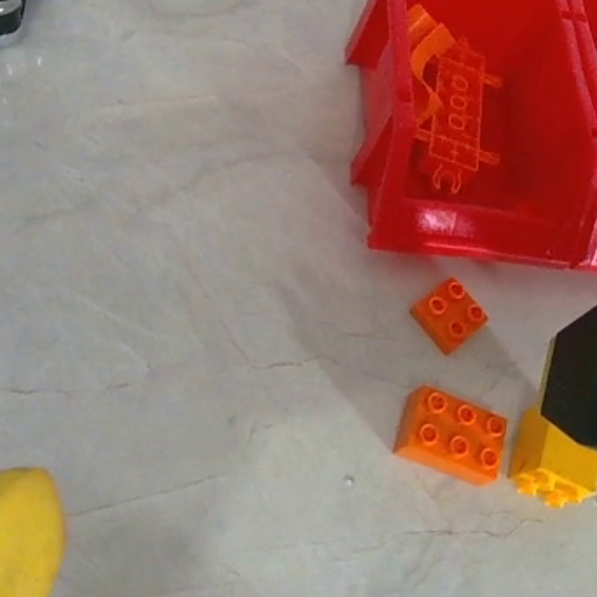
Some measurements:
1. Give me the side offset to the yellow brick seen at (557, 470), measured from the fingertips. A rough figure will do. Say it as you would aloud.
right by seven centimetres
2. tool tip to the orange brick seen at (449, 435), distance please
A rough figure will do. Say it as you would aloud.
twenty-four centimetres
3. Looking down the gripper's axis, how far ahead of the tips is the yellow brick seen at (557, 470)? A rough figure will do. Say it as you would aloud.
eighteen centimetres
